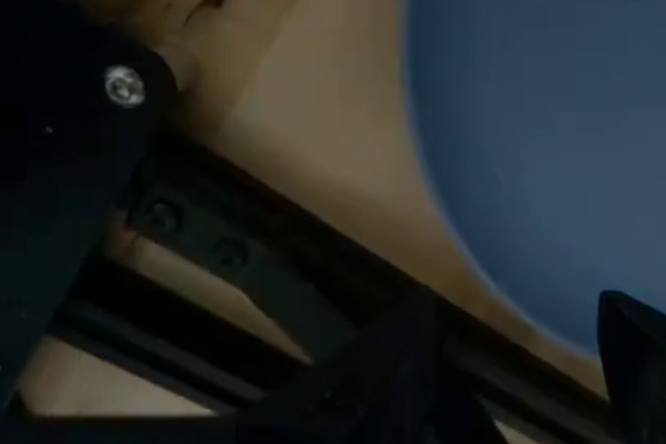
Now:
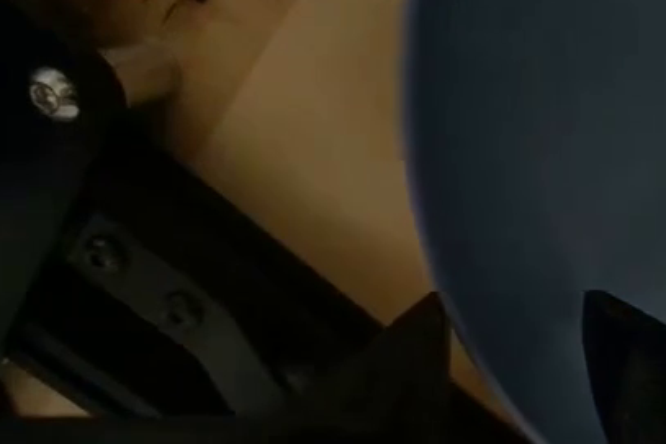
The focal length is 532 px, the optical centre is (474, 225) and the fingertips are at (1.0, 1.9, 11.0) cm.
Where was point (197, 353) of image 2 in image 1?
[245, 289]
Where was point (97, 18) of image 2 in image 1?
[124, 25]
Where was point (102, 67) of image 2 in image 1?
[156, 63]
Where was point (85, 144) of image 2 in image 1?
[144, 127]
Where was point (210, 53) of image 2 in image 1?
[223, 50]
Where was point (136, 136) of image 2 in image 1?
[164, 120]
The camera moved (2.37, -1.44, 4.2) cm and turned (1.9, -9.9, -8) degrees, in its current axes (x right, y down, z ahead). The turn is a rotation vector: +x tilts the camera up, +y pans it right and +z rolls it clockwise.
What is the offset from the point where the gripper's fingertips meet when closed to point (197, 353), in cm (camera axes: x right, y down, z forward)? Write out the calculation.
Same point in image 1: (245, 289)
Lens distortion: small
With the camera's turn undone = (245, 289) rotated by (-1.9, 9.9, 8) degrees = (339, 278)
Disparity in x = 339 − 197 = 142 px
Pixels from centre = 339 − 474 = -135 px
Depth = (focal length × move right − pixels from centre × move ahead) / disparity = (532 × 2.37 − (-135) × 4.2) / 142 = (1260.84 − (-567)) / 142 = 1827.84 / 142 = 12.9 cm
Right of the camera = (x − centre x) × depth / focal length = (197 − 474) × 12.9 / 532 = -6.7 cm
Down from the camera = (y − centre y) × depth / focal length = (353 − 225) × 12.9 / 532 = 3.1 cm
From the fingertips = (right, down, depth) − fingertips = (-6.7, 3.1, 12.9) − (1.0, 1.9, 11.0) = (-7.7, 1.2, 1.9) cm
Between the fingers? no
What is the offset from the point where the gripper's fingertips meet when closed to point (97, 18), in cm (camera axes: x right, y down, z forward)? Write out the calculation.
Same point in image 1: (124, 25)
Lens distortion: small
With the camera's turn undone = (124, 25) rotated by (-1.9, 9.9, 8) degrees = (272, 25)
Disparity in x = 272 − 97 = 175 px
Pixels from centre = 272 − 474 = -202 px
Depth = (focal length × move right − pixels from centre × move ahead) / disparity = (532 × 2.37 − (-202) × 4.2) / 175 = (1260.84 − (-848.4)) / 175 = 2109.24 / 175 = 12.1 cm
Right of the camera ≈ -8.7 cm
Down from the camera ≈ -4.8 cm
From the fingertips = (right, down, depth) − fingertips = (-8.7, -4.8, 12.1) − (1.0, 1.9, 11.0) = (-9.7, -6.7, 1.1) cm
Between the fingers? no
